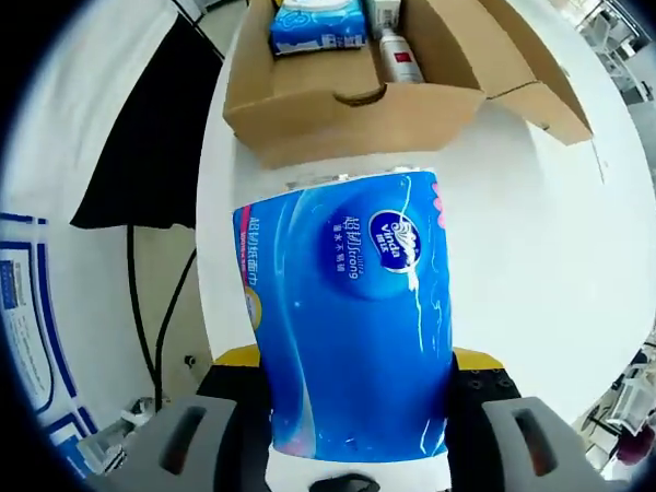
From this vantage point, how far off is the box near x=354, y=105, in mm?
Approximately 112 mm.
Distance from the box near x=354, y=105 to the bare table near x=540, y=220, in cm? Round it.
That's roughly 22 cm.
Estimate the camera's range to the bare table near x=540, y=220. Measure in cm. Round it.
The bare table near x=540, y=220 sits about 17 cm away.
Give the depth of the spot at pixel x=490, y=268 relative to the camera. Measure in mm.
Roughly 172 mm from the viewpoint.
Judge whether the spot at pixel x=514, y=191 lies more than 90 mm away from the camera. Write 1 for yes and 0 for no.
1
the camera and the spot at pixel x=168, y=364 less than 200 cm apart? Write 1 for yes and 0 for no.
1
